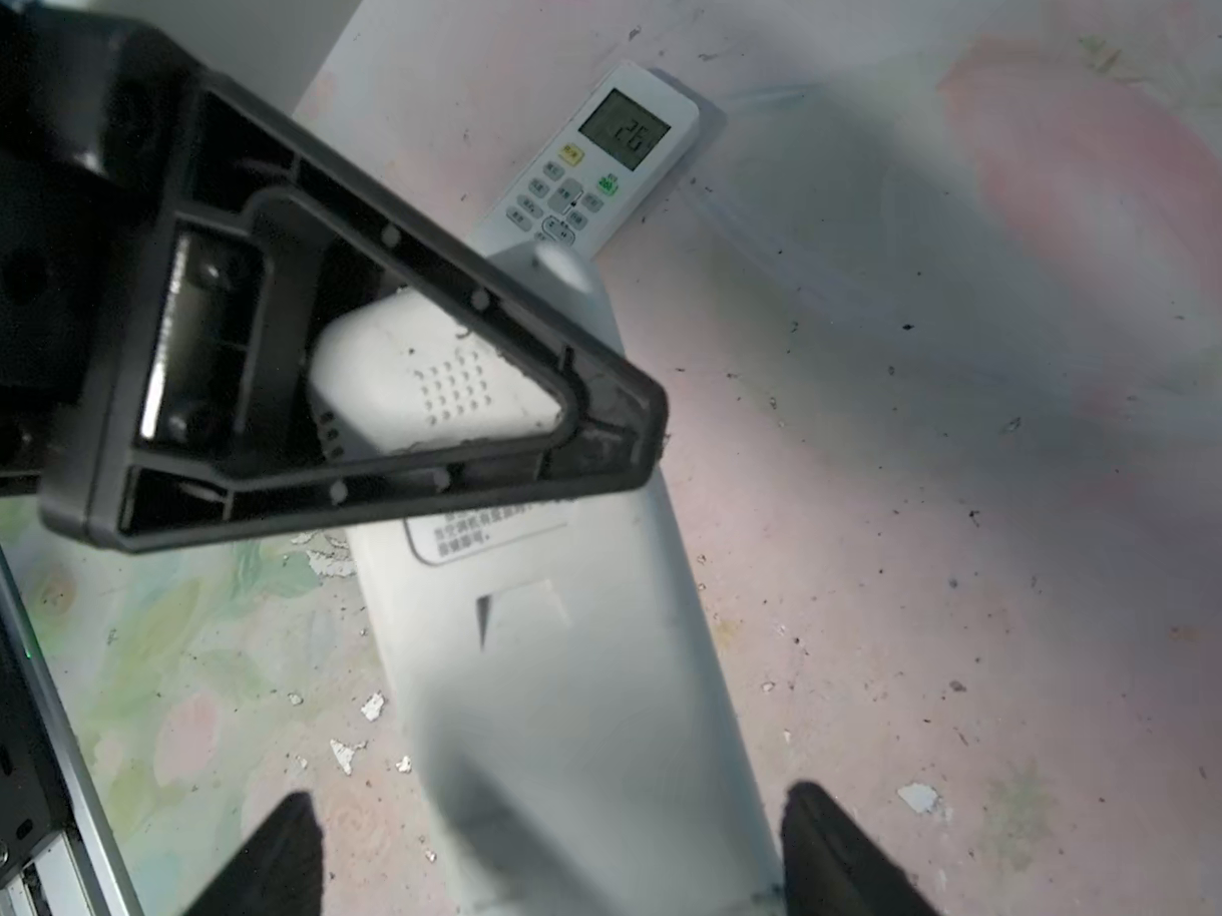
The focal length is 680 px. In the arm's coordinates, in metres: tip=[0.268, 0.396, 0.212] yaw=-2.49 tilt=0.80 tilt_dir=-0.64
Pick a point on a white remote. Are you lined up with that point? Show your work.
White remote: pixel (561, 661)
Spot straight below the gripper: (540, 821)
Offset right in the image ≈ 0.004 m
Offset up in the image ≈ 0.021 m
Image right, in the arm's axes = (cos(yaw), sin(yaw)) = (cos(-2.49), sin(-2.49)) = (-0.795, -0.606)
Image up, in the arm's axes = (-sin(yaw), cos(yaw)) = (0.606, -0.795)
Move = offset right * image right + offset up * image up = 0.004 * (-0.795, -0.606) + 0.021 * (0.606, -0.795) = (0.010, -0.019) m
Goal = tip + move = (0.268, 0.396) + (0.010, -0.019) = (0.278, 0.377) m
Length of the move = sqrt(0.010^2 + (-0.019)^2) = 0.021 m
Lined up (within 0.02 m)? 0.021 >= 0.02, so no
